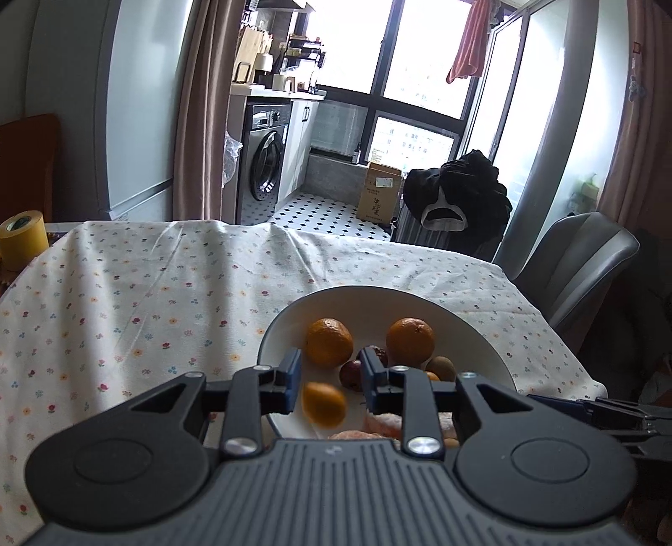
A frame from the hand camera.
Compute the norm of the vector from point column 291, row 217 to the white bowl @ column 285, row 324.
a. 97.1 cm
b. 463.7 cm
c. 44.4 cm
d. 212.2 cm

d.

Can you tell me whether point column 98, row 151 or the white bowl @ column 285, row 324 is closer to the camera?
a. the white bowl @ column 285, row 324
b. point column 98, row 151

a.

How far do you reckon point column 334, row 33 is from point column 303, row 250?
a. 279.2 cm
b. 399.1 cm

a.

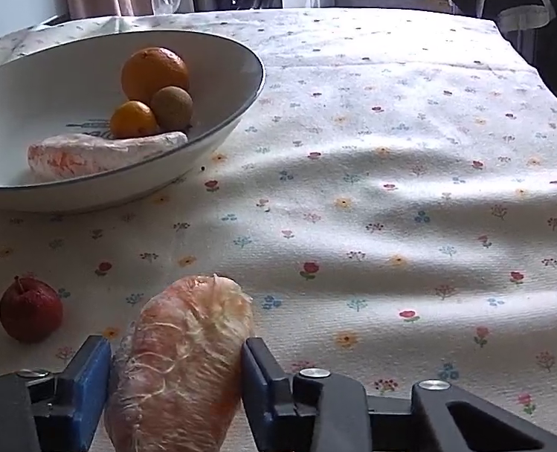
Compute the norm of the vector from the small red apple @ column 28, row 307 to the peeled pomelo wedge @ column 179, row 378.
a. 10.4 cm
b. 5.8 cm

a.

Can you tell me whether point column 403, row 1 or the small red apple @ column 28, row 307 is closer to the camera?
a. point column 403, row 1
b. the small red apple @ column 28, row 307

b.

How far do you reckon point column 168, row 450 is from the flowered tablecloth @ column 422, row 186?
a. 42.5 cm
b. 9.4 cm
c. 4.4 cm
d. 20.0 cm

d.

